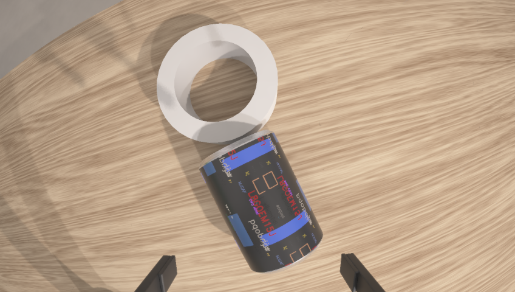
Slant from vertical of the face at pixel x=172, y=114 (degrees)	90°
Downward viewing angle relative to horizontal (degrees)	86°
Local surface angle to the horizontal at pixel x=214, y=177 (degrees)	36°
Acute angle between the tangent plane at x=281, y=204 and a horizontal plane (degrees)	27°
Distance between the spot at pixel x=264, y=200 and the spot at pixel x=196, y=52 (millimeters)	151 mm
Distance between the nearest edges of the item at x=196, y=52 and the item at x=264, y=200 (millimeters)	4 mm
